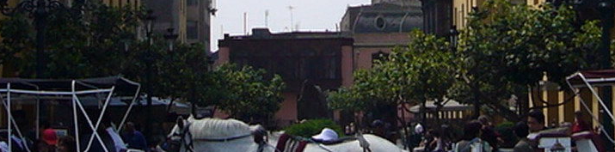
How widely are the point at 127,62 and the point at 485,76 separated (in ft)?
30.9

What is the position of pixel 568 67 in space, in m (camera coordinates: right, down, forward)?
(4.84, -0.16, 25.34)

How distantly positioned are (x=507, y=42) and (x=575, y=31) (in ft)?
4.61

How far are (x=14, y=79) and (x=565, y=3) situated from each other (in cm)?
1330

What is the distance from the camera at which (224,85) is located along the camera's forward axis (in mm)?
69169

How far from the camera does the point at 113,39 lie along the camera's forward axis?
102 feet

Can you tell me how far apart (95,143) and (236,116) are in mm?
62621

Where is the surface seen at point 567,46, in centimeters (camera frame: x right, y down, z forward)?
(488, -55, 2563)

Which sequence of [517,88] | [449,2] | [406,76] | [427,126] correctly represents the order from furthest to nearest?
[449,2] → [427,126] → [406,76] → [517,88]

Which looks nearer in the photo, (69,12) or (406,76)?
(69,12)

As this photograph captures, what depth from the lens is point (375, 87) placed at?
62.5 metres

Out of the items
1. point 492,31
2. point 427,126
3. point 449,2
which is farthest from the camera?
point 449,2

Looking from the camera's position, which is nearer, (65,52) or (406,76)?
(65,52)

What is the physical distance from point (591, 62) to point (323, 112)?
980 inches

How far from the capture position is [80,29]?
28.7 m

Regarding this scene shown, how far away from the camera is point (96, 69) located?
2936 centimetres

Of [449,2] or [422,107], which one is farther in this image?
[449,2]

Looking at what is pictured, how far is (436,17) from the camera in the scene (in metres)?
70.3

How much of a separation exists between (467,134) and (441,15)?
56539mm

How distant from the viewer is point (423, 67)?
43.1 metres

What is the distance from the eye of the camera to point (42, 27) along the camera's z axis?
21.9 m

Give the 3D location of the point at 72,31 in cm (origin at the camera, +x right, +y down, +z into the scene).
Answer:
(-485, -92, 2811)

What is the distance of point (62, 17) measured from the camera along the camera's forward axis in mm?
27972
